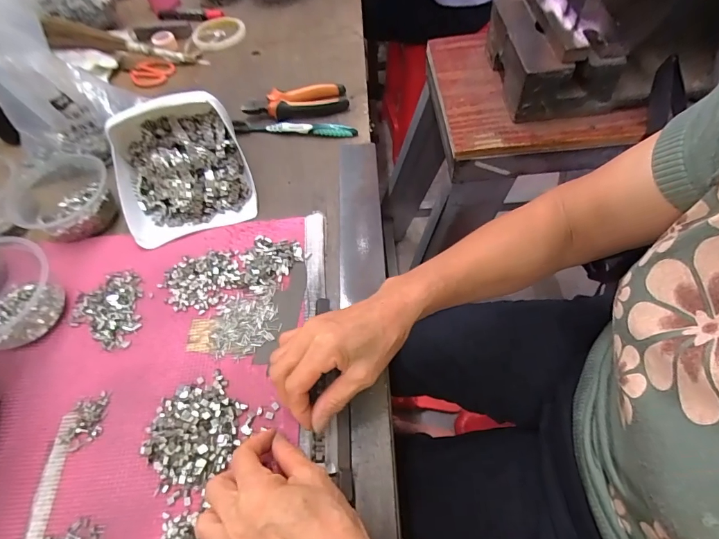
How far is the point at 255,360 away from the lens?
375 millimetres

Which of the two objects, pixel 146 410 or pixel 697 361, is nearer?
pixel 697 361

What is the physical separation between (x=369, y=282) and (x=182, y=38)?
64.7 centimetres

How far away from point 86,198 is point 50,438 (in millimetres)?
296

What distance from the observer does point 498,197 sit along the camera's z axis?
63.9 centimetres

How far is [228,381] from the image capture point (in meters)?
0.365

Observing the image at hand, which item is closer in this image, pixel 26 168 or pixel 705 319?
pixel 705 319

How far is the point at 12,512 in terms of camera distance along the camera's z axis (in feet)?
1.072

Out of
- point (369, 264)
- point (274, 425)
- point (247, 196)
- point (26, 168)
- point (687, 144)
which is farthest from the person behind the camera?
point (26, 168)

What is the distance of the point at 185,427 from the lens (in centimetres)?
33.7

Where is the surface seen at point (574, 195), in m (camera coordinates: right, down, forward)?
(0.201, -0.070, 0.365)

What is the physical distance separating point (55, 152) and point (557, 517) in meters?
0.760

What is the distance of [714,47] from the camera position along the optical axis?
0.522 meters

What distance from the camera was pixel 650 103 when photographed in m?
0.556

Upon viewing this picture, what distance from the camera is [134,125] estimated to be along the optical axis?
1.677 feet

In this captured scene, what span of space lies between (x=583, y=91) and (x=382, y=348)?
484 millimetres

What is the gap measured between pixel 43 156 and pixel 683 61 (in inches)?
35.02

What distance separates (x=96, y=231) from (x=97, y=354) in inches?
6.57

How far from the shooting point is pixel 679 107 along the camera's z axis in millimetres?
553

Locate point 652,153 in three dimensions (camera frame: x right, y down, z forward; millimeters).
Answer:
(222, -88, 297)

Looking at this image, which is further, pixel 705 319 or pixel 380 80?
pixel 380 80

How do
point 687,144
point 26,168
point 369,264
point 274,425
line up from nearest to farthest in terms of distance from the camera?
point 687,144
point 274,425
point 369,264
point 26,168

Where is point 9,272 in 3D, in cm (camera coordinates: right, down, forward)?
(-39.2, 0.4, 43.7)
